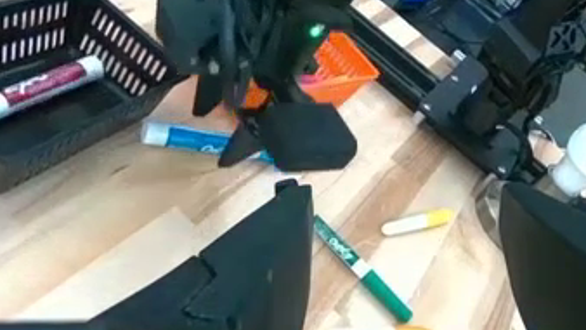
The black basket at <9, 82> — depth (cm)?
41.6 cm
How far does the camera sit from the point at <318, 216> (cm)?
45.4 cm
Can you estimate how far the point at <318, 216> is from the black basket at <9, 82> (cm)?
24.4 cm
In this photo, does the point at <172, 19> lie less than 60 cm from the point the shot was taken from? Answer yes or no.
Yes
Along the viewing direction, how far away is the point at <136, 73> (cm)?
44.2 cm
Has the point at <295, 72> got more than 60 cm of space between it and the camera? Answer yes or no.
No
